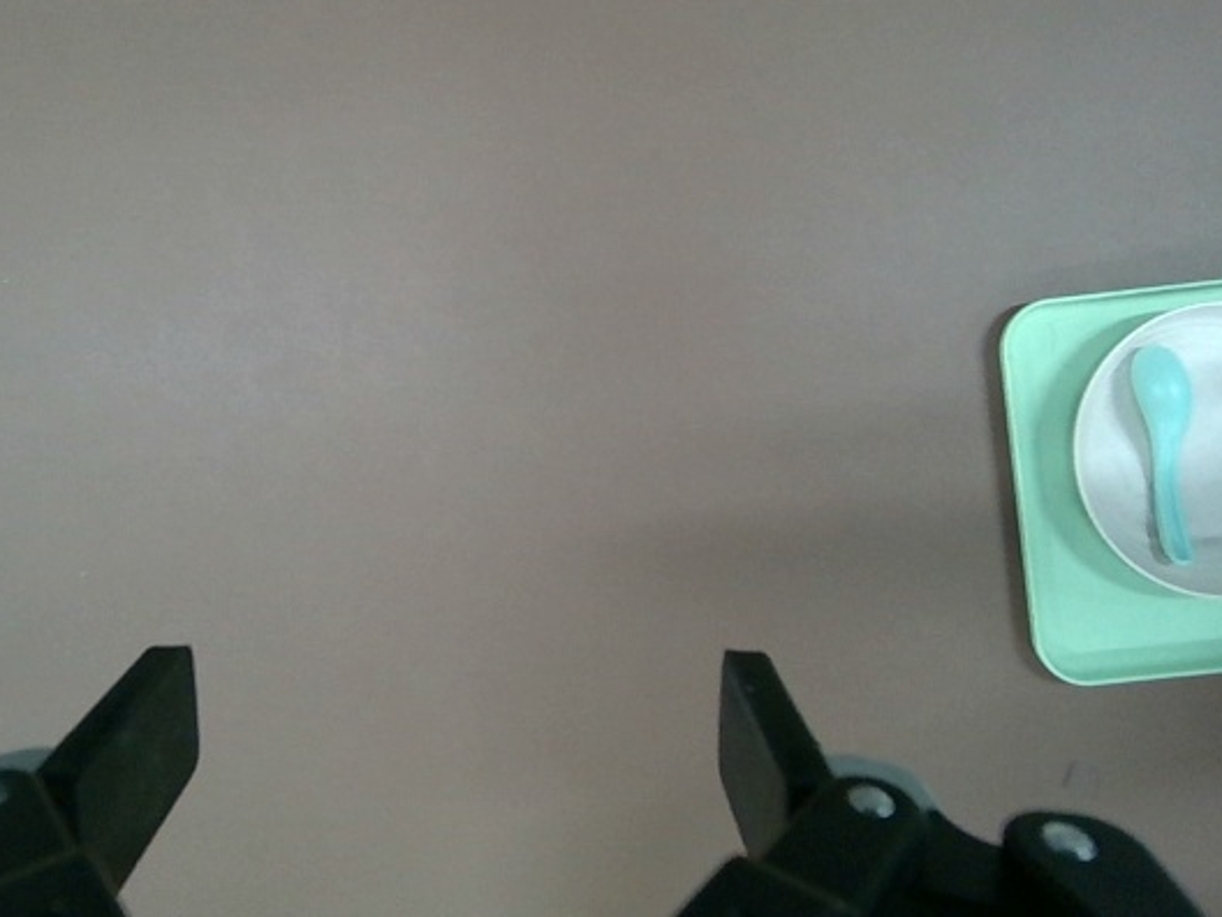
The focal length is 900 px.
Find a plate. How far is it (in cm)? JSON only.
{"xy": [1209, 332], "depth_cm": 60.3}
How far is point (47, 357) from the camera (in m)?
0.642
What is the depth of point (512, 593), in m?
0.633
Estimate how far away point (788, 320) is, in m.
0.627
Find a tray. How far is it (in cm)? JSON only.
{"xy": [1105, 626], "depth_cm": 61.6}
